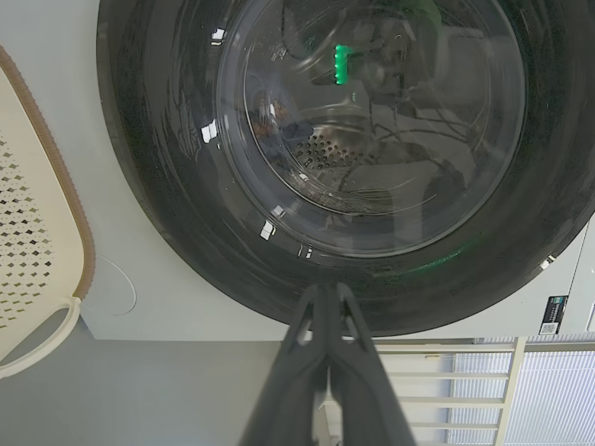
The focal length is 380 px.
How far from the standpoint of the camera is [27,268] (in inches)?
17.26

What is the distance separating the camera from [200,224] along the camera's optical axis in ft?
1.306

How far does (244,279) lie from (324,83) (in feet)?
0.739

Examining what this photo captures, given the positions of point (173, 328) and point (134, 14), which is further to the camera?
point (173, 328)

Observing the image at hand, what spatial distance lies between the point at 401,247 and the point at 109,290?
394 mm

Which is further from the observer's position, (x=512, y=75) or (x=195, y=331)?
(x=195, y=331)

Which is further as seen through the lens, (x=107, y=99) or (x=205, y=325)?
(x=205, y=325)

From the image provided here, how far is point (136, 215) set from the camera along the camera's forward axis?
0.458m

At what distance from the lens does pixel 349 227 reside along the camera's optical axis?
16.74 inches

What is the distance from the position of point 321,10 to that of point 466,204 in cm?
23.6

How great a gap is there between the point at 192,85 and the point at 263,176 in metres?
0.121

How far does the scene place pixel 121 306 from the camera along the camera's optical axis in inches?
21.30

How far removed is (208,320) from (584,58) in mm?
505

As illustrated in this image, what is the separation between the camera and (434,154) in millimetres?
381

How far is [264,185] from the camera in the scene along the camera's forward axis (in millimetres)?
429

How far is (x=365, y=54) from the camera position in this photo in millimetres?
360

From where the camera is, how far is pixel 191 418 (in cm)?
91.5

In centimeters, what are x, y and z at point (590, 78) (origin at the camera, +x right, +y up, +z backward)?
(23.5, 11.7, -27.4)

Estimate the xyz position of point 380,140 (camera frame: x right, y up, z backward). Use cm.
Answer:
(8.9, 8.7, -39.4)

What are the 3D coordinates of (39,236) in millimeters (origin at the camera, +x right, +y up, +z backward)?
(-285, -15, -437)

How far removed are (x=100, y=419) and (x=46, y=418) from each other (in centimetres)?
11.7
